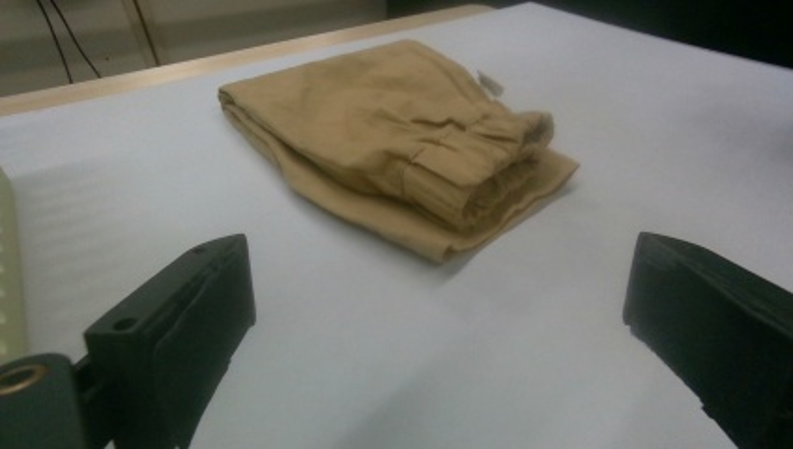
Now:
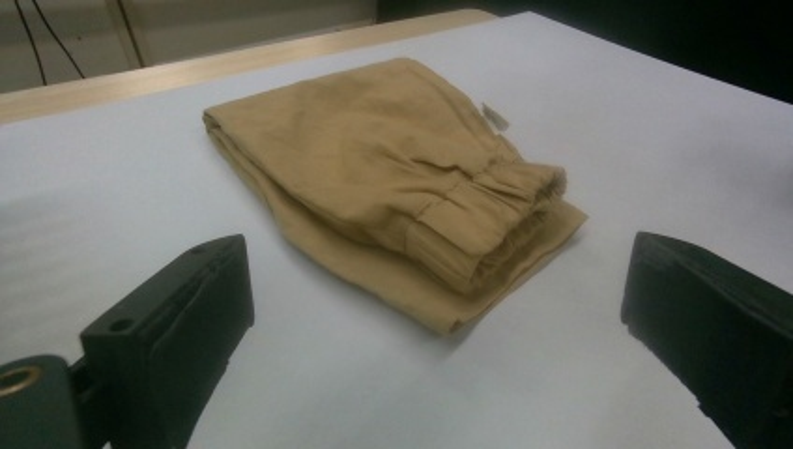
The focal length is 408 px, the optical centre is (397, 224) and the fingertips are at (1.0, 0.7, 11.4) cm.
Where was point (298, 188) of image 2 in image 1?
[304, 144]
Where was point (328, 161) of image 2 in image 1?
[332, 128]
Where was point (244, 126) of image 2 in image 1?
[255, 97]
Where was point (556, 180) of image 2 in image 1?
[543, 124]
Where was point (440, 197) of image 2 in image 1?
[434, 144]
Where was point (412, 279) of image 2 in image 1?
[409, 218]
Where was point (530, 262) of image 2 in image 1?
[523, 205]
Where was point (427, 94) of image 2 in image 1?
[426, 68]
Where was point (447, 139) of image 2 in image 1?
[445, 105]
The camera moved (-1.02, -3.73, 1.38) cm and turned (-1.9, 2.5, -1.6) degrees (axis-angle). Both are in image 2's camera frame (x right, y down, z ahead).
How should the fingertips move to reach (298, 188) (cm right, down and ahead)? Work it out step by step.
Same point in image 1: (304, 144)
Lens distortion: small
With the camera's turn undone = (304, 144) rotated by (1.9, -2.5, 1.6) degrees = (287, 126)
Shift in y = 126 - 188 = -62 px
Pixels from centre = 126 - 224 = -98 px
Depth = (focal length * move down - pixels from centre * move ahead) / shift = (408 * (-3.73) - (-98) * 1.38) / (-62) = (-1521.84 - (-135.24)) / (-62) = -1386.6 / (-62) = 22.4 cm
Right of the camera = (x - centre x) * depth / focal length = (298 - 397) * 22.4 / 408 = -5.4 cm
Down from the camera = (y - centre y) * depth / focal length = (188 - 224) * 22.4 / 408 = -2.0 cm
From the fingertips = (right, down, depth) - fingertips = (-5.4, -2.0, 22.4) - (1.0, 0.7, 11.4) = (-6.4, -2.7, 11.0) cm
Between the fingers? no
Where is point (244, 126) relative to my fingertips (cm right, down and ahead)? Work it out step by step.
Same point in image 1: (255, 97)
Lens distortion: small
With the camera's turn undone = (255, 97) rotated by (1.9, -2.5, 1.6) degrees = (237, 75)
Shift in y = 75 - 126 = -51 px
Pixels from centre = 75 - 224 = -149 px
Depth = (focal length * move down - pixels from centre * move ahead) / shift = (408 * (-3.73) - (-149) * 1.38) / (-51) = (-1521.84 - (-205.62)) / (-51) = -1316.22 / (-51) = 25.8 cm
Right of the camera = (x - centre x) * depth / focal length = (244 - 397) * 25.8 / 408 = -9.7 cm
Down from the camera = (y - centre y) * depth / focal length = (126 - 224) * 25.8 / 408 = -6.2 cm
From the fingertips = (right, down, depth) - fingertips = (-9.7, -6.2, 25.8) - (1.0, 0.7, 11.4) = (-10.7, -6.9, 14.4) cm
Between the fingers? no
